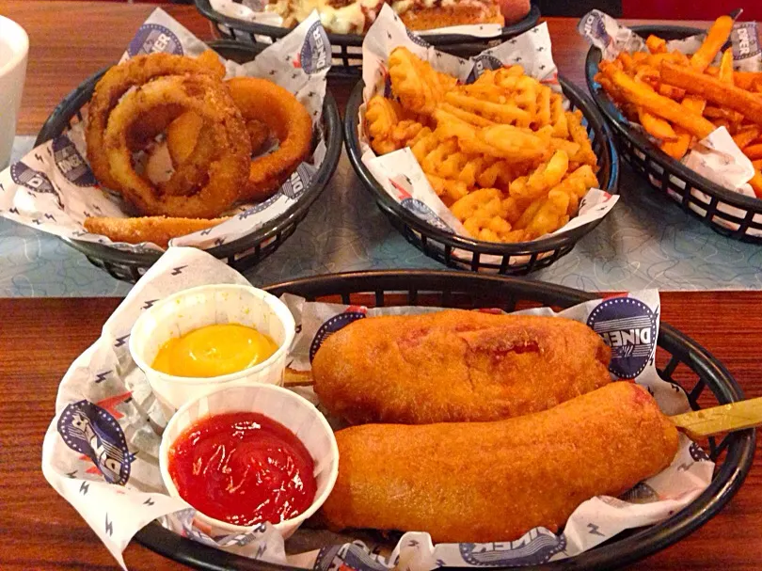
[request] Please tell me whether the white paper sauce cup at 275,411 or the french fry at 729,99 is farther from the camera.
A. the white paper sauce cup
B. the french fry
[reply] B. the french fry
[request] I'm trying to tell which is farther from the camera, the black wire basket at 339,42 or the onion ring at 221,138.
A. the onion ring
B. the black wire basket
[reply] B. the black wire basket
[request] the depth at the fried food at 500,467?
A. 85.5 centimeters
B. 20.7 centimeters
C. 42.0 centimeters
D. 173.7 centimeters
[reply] C. 42.0 centimeters
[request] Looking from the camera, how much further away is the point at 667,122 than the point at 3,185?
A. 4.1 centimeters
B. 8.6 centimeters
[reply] B. 8.6 centimeters
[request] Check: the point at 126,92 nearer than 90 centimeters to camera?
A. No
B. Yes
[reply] B. Yes
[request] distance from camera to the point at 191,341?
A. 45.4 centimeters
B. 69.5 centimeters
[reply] A. 45.4 centimeters
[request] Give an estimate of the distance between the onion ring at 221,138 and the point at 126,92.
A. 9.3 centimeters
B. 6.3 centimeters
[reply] B. 6.3 centimeters
